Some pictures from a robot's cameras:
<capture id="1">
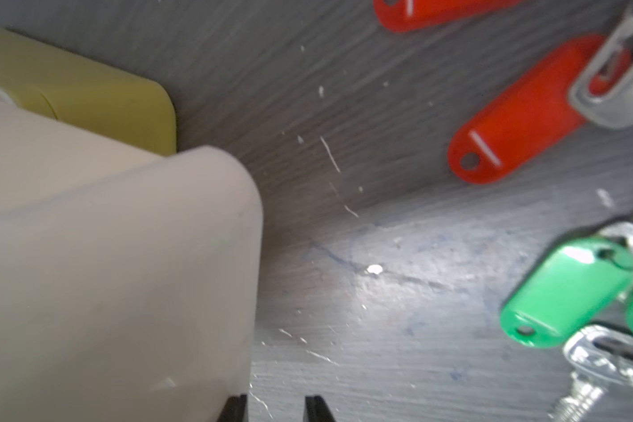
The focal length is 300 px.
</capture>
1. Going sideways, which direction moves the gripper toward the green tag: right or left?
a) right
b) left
a)
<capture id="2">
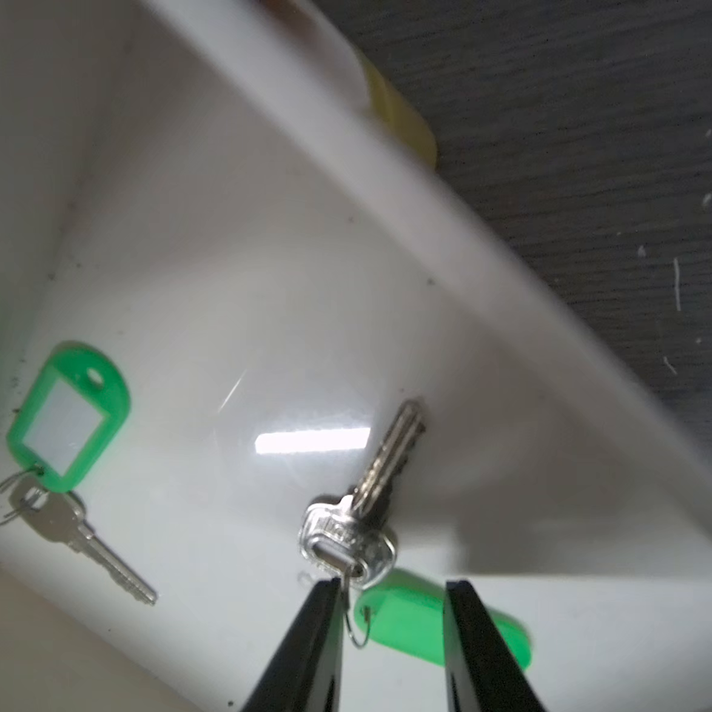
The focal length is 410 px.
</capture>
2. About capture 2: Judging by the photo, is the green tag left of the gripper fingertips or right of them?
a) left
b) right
a)
